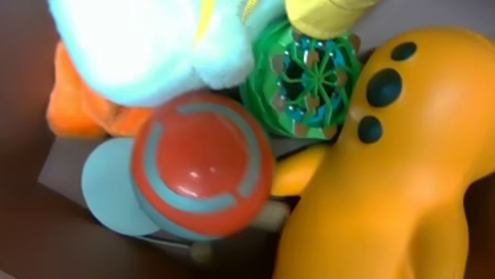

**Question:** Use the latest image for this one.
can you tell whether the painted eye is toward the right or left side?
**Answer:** right

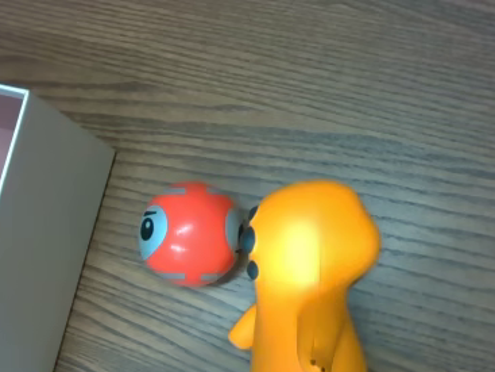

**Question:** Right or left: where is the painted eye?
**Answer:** left

